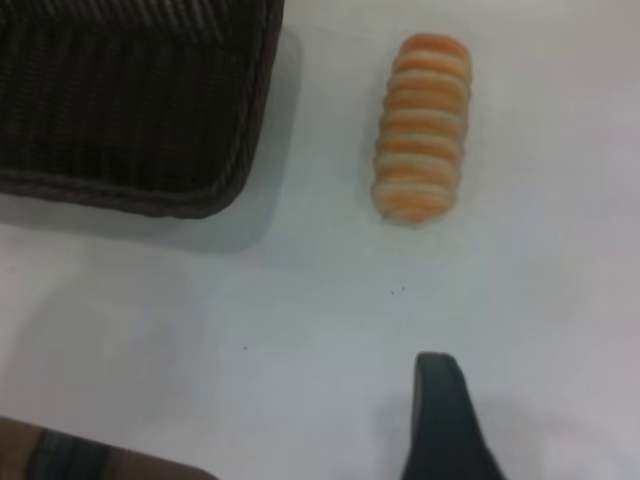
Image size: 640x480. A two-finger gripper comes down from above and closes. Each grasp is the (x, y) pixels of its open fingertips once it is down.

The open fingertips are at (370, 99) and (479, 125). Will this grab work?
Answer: Yes

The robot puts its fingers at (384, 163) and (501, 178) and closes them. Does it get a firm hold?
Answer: No

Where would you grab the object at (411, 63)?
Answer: [[364, 126], [477, 142]]

